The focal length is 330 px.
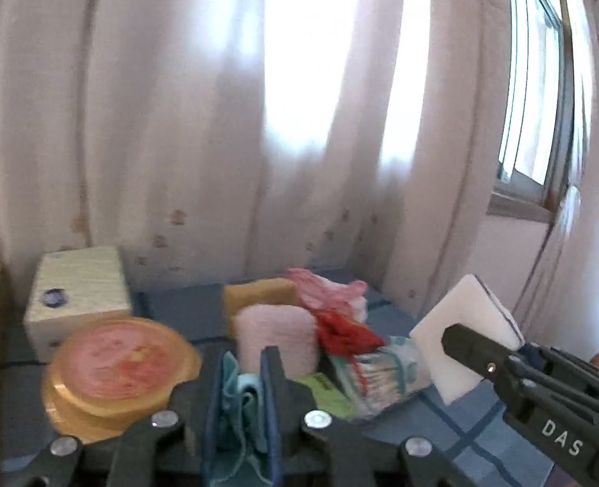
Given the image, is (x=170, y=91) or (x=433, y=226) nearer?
(x=170, y=91)

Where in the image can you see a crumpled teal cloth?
(243,403)

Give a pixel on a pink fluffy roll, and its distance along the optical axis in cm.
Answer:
[278, 336], 23.9 cm

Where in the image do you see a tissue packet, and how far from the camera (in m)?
(379, 374), 0.242 m

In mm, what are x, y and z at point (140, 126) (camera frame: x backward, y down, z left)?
(-280, -118, 149)

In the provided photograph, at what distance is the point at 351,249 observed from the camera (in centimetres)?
50.8

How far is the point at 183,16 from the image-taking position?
245mm

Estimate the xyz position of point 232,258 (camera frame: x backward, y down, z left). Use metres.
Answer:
(-0.399, 0.019, 0.082)

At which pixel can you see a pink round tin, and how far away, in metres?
(122,364), 0.173 metres

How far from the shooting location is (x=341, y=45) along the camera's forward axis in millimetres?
354

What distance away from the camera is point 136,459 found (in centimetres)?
5.2

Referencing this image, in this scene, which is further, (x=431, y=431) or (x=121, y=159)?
(x=121, y=159)

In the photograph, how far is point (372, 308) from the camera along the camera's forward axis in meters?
0.405

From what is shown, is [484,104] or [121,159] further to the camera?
[484,104]

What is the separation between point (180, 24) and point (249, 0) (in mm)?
72

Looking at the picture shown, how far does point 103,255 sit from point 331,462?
0.315 m

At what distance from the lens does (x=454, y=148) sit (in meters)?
0.362

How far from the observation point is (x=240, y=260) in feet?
1.339

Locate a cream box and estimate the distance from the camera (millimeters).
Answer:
[84,288], 236 millimeters

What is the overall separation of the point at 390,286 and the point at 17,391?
17.77 inches

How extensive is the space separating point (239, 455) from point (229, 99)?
30.5cm

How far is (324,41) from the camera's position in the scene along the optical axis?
34.3cm

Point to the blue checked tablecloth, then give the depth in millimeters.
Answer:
[444,422], 241 millimeters
